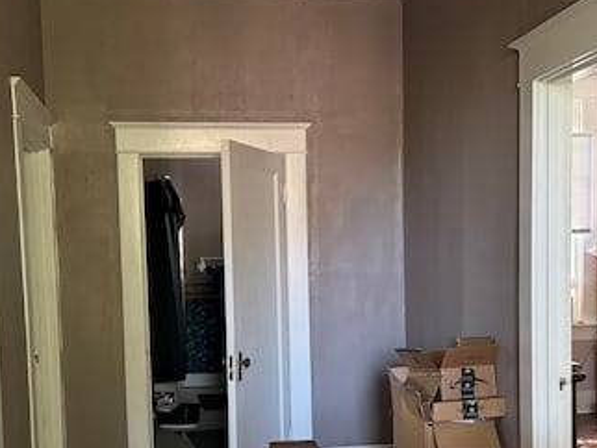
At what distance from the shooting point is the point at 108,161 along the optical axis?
4.39 meters

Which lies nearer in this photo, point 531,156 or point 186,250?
point 531,156

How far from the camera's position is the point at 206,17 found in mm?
4499

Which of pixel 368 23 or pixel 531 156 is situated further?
pixel 368 23

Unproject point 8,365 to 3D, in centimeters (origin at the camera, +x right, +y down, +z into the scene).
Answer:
(-123, 60, 305)

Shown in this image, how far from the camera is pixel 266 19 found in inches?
179

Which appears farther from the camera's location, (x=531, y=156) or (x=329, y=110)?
(x=329, y=110)

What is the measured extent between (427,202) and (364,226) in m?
0.54

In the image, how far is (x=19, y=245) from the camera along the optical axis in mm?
3394

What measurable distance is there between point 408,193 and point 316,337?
105cm

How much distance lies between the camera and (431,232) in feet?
13.6

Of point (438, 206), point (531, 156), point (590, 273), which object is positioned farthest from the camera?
point (590, 273)

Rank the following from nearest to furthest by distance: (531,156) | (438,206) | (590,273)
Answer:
(531,156), (438,206), (590,273)

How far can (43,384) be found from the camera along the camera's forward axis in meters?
4.16

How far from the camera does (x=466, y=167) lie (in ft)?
12.0

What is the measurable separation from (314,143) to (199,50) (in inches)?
34.3

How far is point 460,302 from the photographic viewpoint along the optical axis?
3.71 metres

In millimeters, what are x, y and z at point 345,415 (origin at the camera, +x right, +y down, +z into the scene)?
(299, 1212, 4583)

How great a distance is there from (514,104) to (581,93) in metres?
3.26

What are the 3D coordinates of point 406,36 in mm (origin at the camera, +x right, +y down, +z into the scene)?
(647, -1114, 4605)

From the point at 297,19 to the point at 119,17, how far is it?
3.43ft

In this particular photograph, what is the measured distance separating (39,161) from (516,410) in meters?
2.83

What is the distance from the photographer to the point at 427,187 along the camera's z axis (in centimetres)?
421
